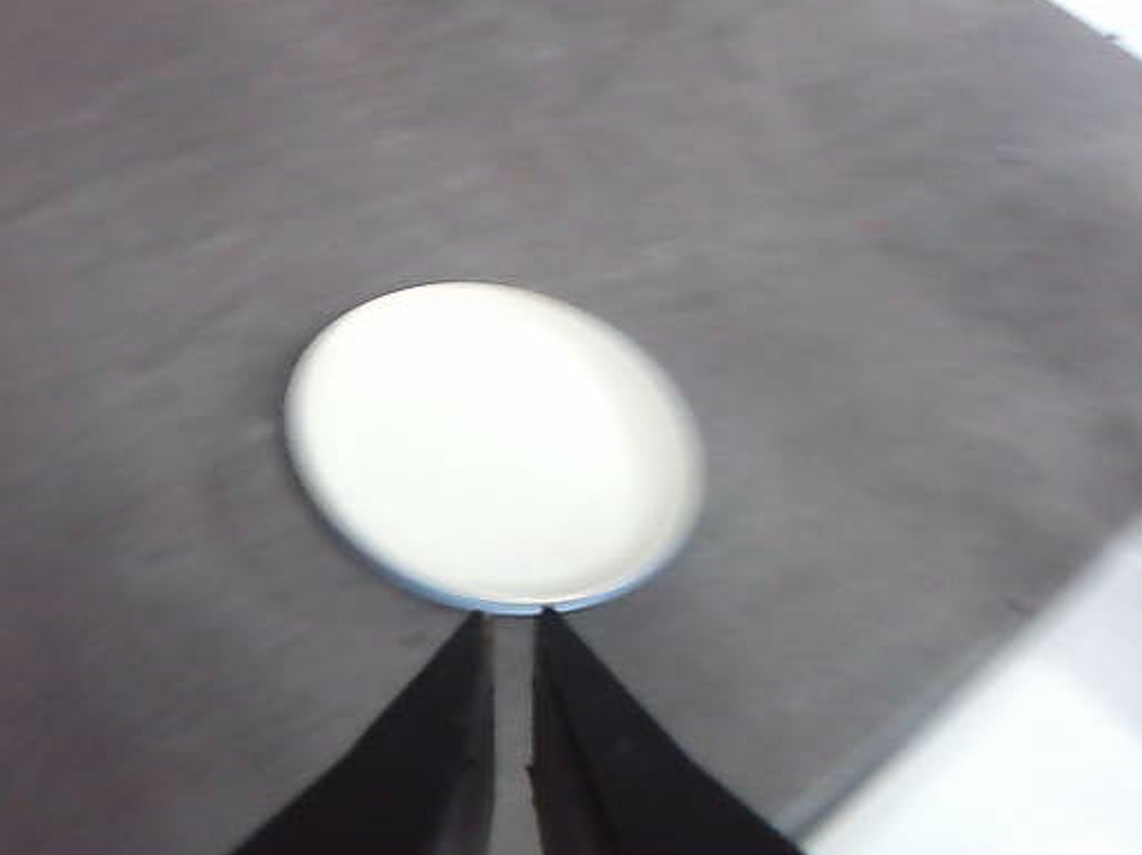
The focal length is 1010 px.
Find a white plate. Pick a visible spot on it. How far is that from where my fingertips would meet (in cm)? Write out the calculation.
Where the fingertips would meet: pixel (522, 640), depth ≈ 12.3 cm
White plate: pixel (485, 436), depth ≈ 53.4 cm
Ahead = object depth − fingertip depth = 53.4 − 12.3 = 41.1 cm
Right of the fingertips ≈ -1.7 cm
Down from the fingertips ≈ -0.9 cm
Straight-line distance = √(ahead² + right² + down²) = √(41.1² + (-1.7)² + (-0.9)²) = 41.1 cm
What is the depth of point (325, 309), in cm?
57.6
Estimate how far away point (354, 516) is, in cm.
49.1
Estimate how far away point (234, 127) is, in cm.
65.5
